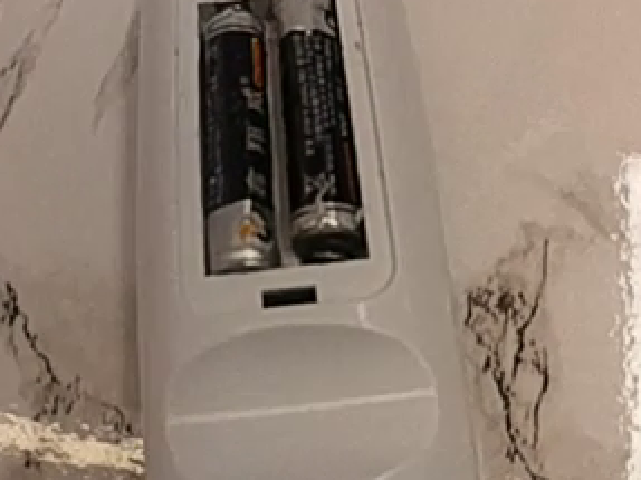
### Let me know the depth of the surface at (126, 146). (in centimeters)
Its depth is about 12.8 centimeters.

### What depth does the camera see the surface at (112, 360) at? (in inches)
Around 4.5 inches.

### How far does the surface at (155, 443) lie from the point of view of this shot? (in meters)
Somewhere near 0.092 meters.

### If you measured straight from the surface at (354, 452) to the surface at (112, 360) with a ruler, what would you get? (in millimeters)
Estimated: 45 millimeters.

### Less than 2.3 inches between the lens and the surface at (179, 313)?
No

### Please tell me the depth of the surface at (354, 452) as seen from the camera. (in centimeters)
Roughly 8.8 centimeters from the viewpoint.

